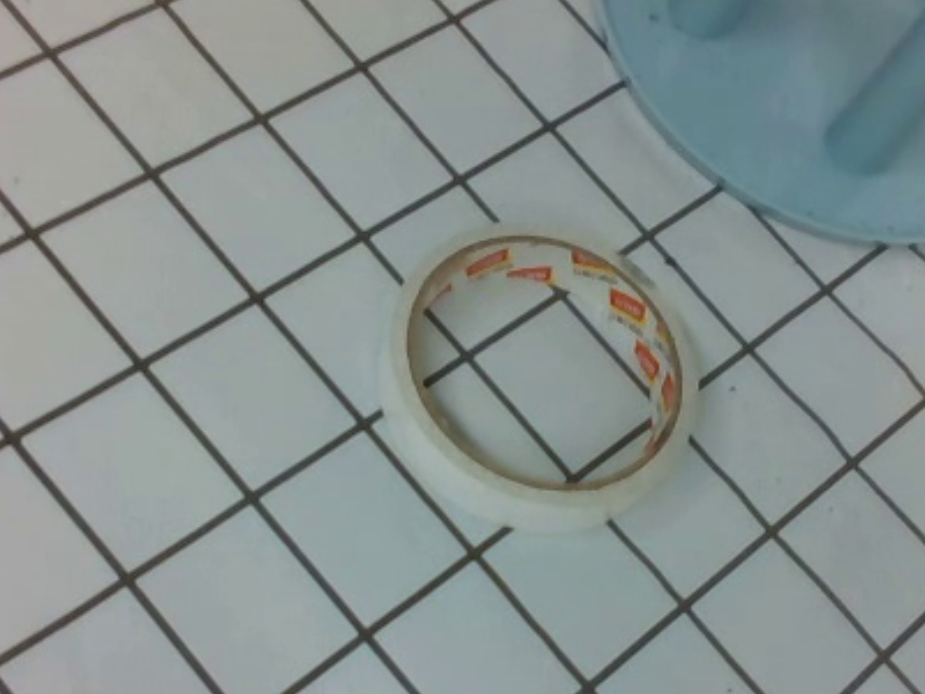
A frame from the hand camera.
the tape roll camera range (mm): 420
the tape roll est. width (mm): 91
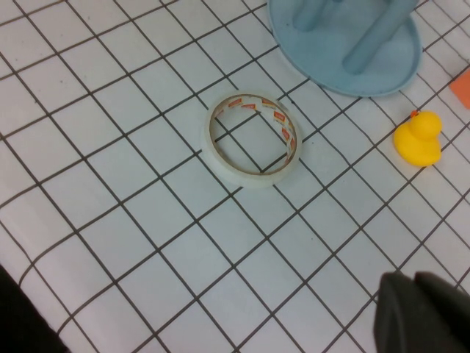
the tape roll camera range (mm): 423
